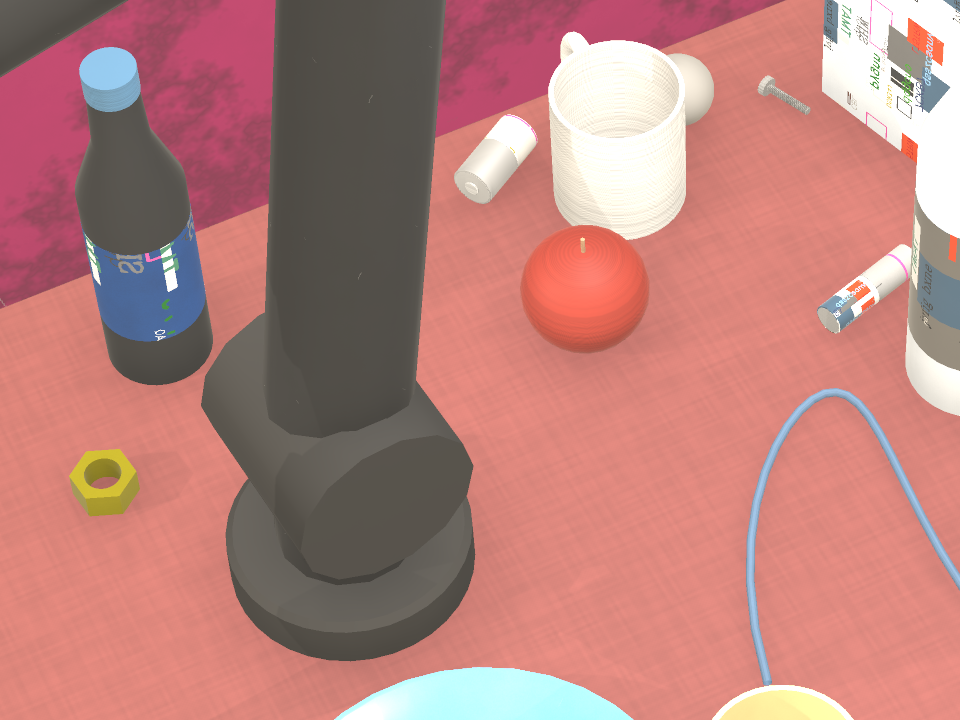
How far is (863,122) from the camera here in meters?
2.24

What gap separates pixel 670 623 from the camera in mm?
2029

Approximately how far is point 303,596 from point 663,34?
2.166 ft

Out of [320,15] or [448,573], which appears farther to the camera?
[448,573]

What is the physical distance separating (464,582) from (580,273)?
18.8cm

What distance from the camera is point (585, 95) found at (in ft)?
7.21

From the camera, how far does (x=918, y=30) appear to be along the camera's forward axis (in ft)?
6.99

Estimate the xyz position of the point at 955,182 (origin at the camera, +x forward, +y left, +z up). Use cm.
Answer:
(195.8, -24.4, 9.1)

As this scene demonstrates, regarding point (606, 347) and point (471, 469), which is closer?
point (471, 469)

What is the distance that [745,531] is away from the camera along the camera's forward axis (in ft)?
6.77

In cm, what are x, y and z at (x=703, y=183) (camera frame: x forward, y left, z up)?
(221.6, -13.0, 10.2)

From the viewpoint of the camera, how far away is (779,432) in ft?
6.88

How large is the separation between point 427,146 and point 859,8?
0.46 m

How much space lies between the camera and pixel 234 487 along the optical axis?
209.9 cm

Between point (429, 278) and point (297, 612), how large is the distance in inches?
10.31

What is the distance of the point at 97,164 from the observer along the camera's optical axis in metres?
2.02

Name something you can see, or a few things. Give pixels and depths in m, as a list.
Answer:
- bolt (770,88): 2.248 m
